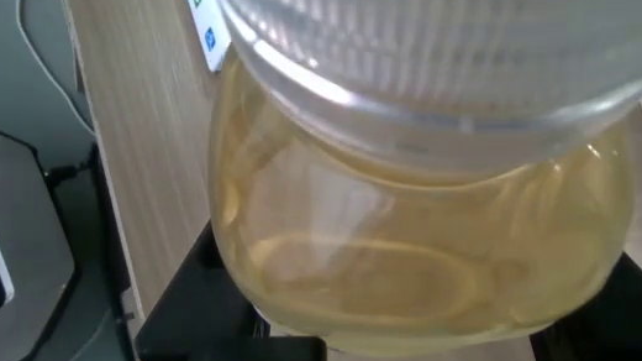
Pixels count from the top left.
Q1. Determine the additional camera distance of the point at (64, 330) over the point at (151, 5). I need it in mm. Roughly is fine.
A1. Around 506 millimetres deeper.

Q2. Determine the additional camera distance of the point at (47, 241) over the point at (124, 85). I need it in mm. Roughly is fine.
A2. Around 449 millimetres deeper.

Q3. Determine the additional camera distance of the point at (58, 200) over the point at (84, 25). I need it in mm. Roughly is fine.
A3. Around 523 millimetres deeper.

